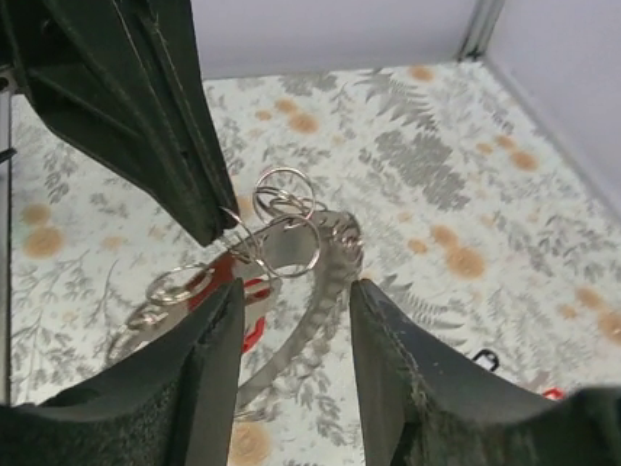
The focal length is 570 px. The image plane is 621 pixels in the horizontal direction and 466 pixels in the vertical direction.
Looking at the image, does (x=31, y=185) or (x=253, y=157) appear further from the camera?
(x=253, y=157)

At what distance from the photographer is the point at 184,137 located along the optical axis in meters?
0.169

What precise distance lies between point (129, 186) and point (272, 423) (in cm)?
31.3

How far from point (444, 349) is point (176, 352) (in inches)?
1.80

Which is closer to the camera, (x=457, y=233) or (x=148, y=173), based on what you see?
(x=148, y=173)

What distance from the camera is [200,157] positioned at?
173 mm

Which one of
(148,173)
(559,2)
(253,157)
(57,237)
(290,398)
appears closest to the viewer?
(148,173)

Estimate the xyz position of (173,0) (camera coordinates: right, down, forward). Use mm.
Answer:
(-39, -66, 160)

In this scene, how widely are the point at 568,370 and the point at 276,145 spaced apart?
417 millimetres

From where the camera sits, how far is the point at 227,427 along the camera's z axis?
0.128 m

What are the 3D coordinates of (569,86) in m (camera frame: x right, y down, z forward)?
(0.367, -0.208, 0.803)

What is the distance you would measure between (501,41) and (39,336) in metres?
0.807

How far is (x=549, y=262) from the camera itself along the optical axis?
2.168 feet

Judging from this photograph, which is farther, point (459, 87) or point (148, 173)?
point (459, 87)

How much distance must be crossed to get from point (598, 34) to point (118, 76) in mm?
759

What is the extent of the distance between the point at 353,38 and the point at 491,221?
1.279 feet

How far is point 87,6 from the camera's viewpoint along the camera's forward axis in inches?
5.76

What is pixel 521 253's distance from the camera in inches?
26.11

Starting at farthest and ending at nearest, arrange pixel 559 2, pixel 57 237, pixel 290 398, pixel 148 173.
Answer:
pixel 559 2
pixel 57 237
pixel 290 398
pixel 148 173

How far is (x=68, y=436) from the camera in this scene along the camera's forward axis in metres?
0.044

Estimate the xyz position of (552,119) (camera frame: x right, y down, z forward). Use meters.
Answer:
(0.357, -0.168, 0.838)

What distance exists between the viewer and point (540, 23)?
2.738ft

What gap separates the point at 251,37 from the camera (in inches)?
33.05
